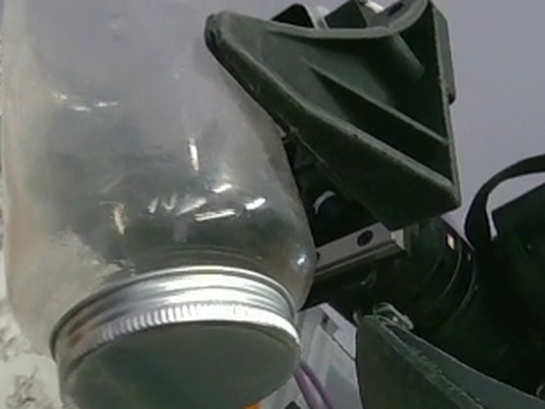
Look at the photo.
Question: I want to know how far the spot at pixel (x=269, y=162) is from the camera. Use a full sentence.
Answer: The range from the camera to the spot at pixel (x=269, y=162) is 162mm.

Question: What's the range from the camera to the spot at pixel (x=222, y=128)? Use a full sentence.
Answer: In camera coordinates, the spot at pixel (x=222, y=128) has a depth of 157mm.

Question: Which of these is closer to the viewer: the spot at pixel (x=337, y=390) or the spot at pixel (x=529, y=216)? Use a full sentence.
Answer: Depth-wise, of the spot at pixel (x=337, y=390) and the spot at pixel (x=529, y=216), the nearer is the spot at pixel (x=529, y=216).

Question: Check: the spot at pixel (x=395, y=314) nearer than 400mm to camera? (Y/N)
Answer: Y.

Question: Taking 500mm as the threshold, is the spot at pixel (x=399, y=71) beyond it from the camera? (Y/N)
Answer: N.

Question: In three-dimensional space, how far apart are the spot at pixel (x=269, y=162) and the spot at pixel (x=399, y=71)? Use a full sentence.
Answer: distance from the spot at pixel (x=269, y=162) to the spot at pixel (x=399, y=71) is roughly 81mm

